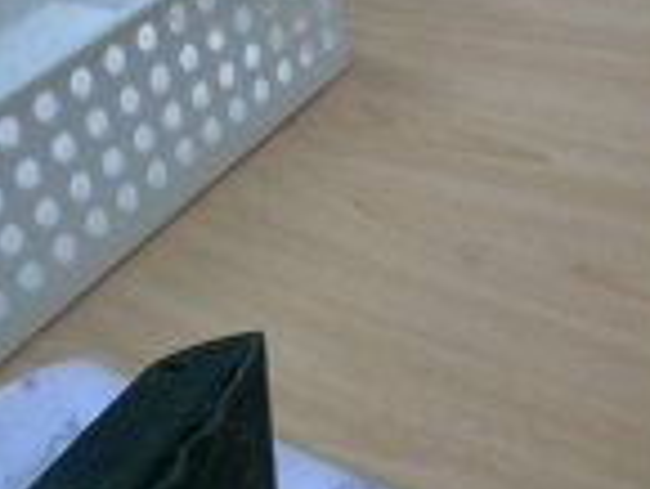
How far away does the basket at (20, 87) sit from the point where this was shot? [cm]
31.2 cm, roughly.
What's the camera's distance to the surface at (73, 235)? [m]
The camera is 0.347 m from the surface at (73, 235).
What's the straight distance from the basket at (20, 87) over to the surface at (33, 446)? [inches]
About 4.2 in, straight-line.
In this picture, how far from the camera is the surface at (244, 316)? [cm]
33.6 cm from the camera.
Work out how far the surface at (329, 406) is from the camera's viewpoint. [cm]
Roughly 29.7 cm.
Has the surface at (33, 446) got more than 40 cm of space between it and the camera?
no
